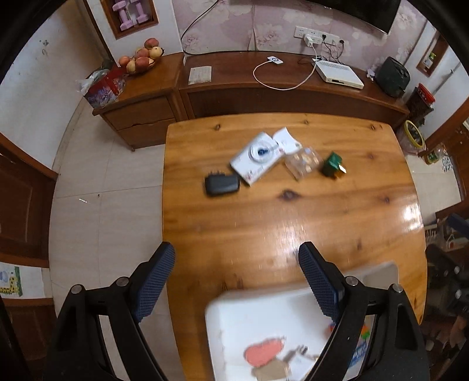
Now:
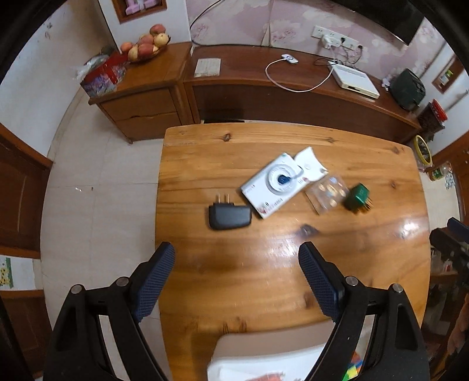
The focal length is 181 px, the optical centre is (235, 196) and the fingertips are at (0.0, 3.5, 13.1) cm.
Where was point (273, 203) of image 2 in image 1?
[255, 171]
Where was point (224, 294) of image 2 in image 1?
[222, 252]
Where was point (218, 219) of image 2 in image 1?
[213, 187]
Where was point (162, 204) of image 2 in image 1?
[167, 182]
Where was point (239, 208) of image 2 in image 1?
[229, 177]
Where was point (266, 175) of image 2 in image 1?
[249, 150]
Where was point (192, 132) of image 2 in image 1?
[189, 125]
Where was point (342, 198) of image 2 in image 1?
[316, 165]
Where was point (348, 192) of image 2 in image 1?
[322, 160]
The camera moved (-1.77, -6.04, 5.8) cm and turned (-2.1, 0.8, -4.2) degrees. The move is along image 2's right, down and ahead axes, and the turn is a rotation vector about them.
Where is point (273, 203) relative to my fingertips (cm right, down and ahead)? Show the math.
In image 1: (255, 171)
Lens distortion: small
With the camera's turn undone = (255, 171) rotated by (2.1, -0.8, 4.2) degrees = (255, 166)
Disparity in y = 166 - 203 = -37 px
Pixels from centre = 166 - 196 = -30 px
Depth = (focal length * move down - pixels from centre * move ahead) / disparity = (181 * (-6.04) - (-30) * 5.8) / (-37) = (-1093.24 - (-174)) / (-37) = -919.24 / (-37) = 24.8 cm
Right of the camera = (x - centre x) * depth / focal length = (273 - 235) * 24.8 / 181 = 5.2 cm
Down from the camera = (y - centre y) * depth / focal length = (203 - 196) * 24.8 / 181 = 1.0 cm
Offset = (right, down, depth) - fingertips = (5.2, 1.0, 24.8) - (0.0, 3.5, 13.1) = (5.2, -2.5, 11.7) cm
Would the fingertips close on that exact spot? no
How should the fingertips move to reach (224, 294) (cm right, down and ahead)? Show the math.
In image 1: (222, 252)
Lens distortion: too large to triangulate
Estimated depth ≈ 23.1 cm
Right of the camera ≈ -1.5 cm
Down from the camera ≈ 14.1 cm
Offset = (right, down, depth) - fingertips = (-1.5, 14.1, 23.1) - (0.0, 3.5, 13.1) = (-1.5, 10.6, 10.0) cm
Would the fingertips close on that exact spot? no
